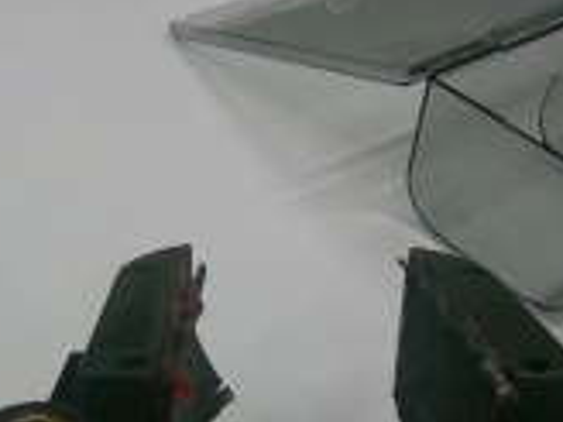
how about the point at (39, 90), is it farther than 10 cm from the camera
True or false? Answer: true
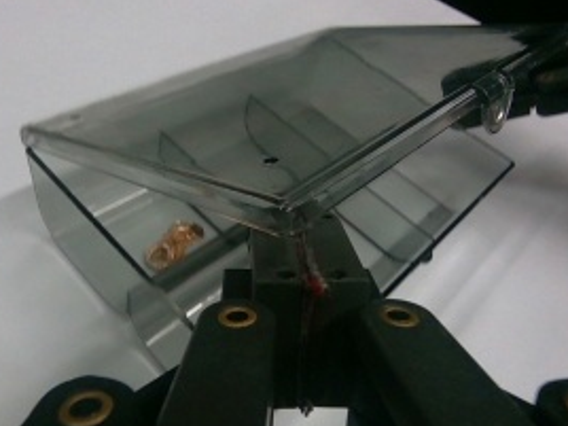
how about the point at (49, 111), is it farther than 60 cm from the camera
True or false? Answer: false
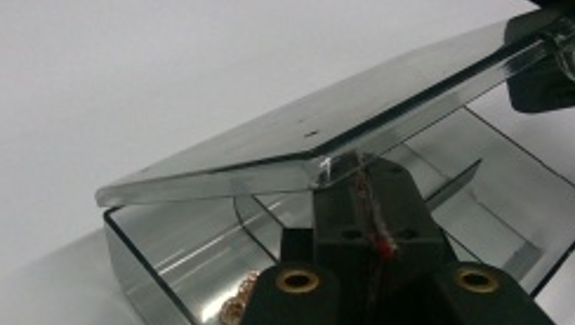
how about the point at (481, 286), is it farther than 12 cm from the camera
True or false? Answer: false
